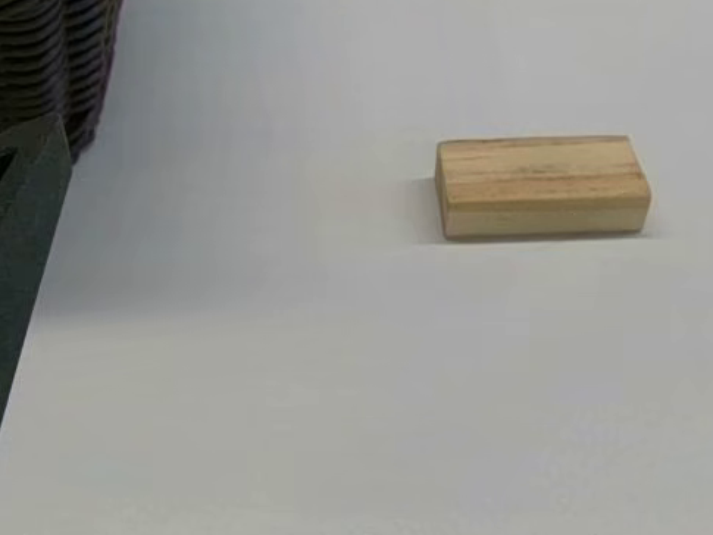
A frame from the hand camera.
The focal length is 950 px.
<question>Give the depth of the wooden block at pixel (544, 184) relative to the camera. [centimetres]</question>
<answer>Around 33.1 centimeters.</answer>
<question>How far does the camera sit from point (133, 399)? [centimetres]</question>
<answer>Around 29.2 centimeters.</answer>
<question>What depth would a depth sensor at the camera report for point (431, 247)? [centimetres]</question>
<answer>Around 33.6 centimeters.</answer>
<question>Of the two, point (369, 265) and point (609, 474), which is closest to the camera?</question>
<answer>Point (609, 474).</answer>
<question>What depth does the camera see point (452, 2) at? [centimetres]</question>
<answer>Around 45.1 centimeters.</answer>
